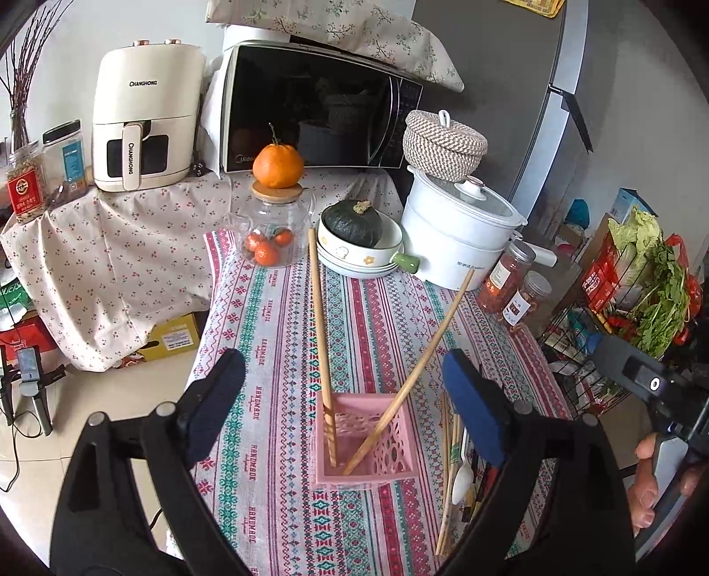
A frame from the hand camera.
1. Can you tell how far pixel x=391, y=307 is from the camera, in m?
~0.45 meters
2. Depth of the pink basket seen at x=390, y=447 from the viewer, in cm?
~21 centimeters
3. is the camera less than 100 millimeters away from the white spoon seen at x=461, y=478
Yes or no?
no
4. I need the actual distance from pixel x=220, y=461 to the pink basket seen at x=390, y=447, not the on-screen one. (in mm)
~171 millimeters
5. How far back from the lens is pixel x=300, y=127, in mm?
~468 millimeters
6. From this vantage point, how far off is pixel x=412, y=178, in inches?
~29 inches
